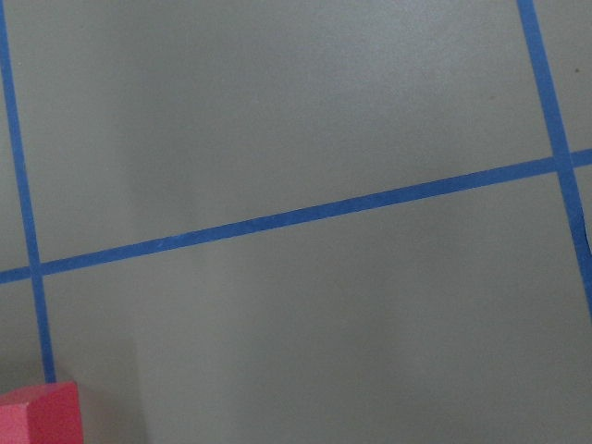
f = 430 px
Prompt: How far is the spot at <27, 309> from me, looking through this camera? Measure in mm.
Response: roughly 342 mm

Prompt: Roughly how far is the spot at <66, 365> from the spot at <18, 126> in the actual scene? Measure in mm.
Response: roughly 199 mm

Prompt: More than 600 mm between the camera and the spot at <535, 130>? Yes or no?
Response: no

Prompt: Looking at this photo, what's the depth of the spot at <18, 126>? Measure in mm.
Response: roughly 351 mm

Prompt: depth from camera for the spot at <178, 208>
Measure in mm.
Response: roughly 323 mm

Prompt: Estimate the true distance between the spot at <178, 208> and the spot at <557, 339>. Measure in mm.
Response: roughly 275 mm

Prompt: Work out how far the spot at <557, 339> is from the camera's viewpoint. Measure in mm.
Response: roughly 273 mm

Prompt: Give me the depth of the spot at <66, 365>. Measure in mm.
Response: roughly 334 mm

